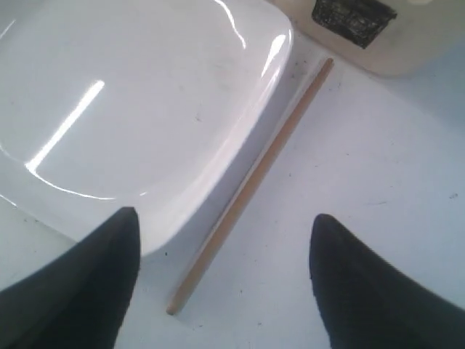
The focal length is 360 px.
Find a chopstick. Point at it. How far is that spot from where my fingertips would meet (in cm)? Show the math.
Where the fingertips would meet: pixel (229, 255), depth ≈ 12.0 cm
Chopstick: pixel (250, 185), depth ≈ 26.8 cm
Forward = object depth − fingertip depth = 26.8 − 12.0 = 14.8 cm
Right of the fingertips ≈ 1.5 cm
Down from the fingertips ≈ -1.4 cm
Distance = √(forward² + right² + down²) = √(14.8² + 1.5² + (-1.4)²) = 14.9 cm
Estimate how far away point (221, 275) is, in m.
0.245
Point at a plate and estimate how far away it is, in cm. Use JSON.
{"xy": [131, 109], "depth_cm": 28.4}
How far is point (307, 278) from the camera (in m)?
0.247
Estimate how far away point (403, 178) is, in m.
0.275
